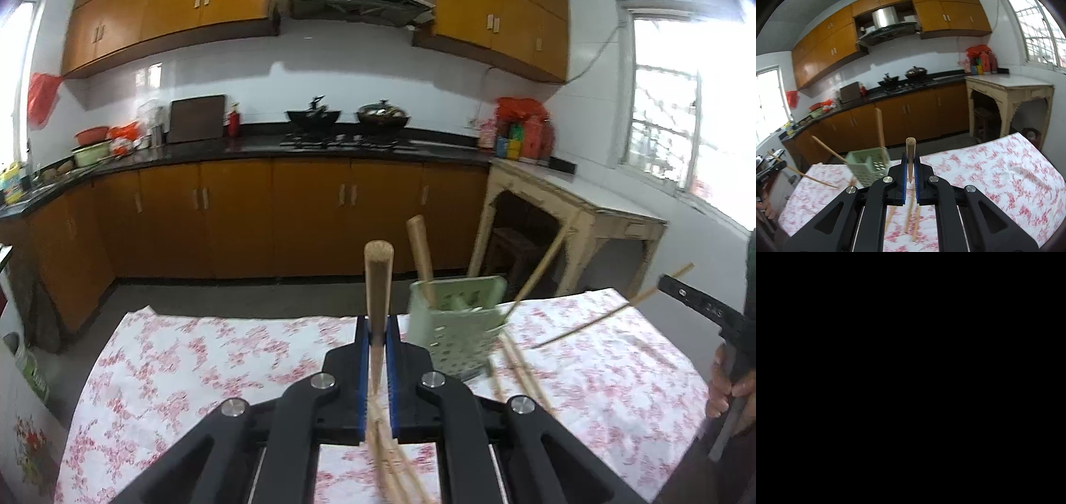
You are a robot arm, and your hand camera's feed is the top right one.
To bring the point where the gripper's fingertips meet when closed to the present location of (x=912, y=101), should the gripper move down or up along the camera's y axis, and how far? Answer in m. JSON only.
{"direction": "up", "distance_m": 0.326}

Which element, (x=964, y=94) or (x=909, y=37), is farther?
(x=909, y=37)

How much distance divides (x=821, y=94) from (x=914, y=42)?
82.22 inches

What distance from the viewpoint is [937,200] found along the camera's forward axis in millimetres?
66

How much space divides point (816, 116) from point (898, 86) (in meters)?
1.710

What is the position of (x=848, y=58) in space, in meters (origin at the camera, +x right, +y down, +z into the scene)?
(-0.970, -1.047, 1.457)

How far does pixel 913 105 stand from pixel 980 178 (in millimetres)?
1215

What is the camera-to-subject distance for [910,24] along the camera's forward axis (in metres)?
1.101

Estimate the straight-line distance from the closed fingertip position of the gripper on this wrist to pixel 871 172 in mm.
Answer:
233

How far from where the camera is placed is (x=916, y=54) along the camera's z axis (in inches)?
65.03

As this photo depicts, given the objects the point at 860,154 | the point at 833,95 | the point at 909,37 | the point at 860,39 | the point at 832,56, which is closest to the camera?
the point at 860,154

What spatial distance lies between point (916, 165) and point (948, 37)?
2122mm

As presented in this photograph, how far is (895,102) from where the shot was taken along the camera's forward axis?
142.3 cm

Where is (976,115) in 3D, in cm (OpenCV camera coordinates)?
(72.0, -11.5, 116.9)

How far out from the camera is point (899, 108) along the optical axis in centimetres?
145.9

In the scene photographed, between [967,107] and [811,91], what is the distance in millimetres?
3032

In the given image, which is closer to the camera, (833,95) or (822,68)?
(822,68)

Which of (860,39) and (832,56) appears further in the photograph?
(832,56)

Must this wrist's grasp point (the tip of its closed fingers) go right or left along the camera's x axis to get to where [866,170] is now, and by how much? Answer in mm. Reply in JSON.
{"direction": "left", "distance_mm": 125}

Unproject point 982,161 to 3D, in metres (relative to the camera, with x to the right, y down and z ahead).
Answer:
(0.262, 0.130, 0.366)

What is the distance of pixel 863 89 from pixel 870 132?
2.583 feet

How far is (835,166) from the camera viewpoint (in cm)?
52.7

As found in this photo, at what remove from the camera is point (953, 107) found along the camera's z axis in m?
1.432

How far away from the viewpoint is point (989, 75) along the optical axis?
1105mm

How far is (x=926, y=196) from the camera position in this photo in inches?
2.65

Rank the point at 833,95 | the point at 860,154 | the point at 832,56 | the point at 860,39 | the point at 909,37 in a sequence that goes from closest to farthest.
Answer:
1. the point at 860,154
2. the point at 860,39
3. the point at 832,56
4. the point at 909,37
5. the point at 833,95

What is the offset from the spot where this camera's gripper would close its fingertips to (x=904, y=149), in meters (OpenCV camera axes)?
(-0.093, 0.291, 1.496)
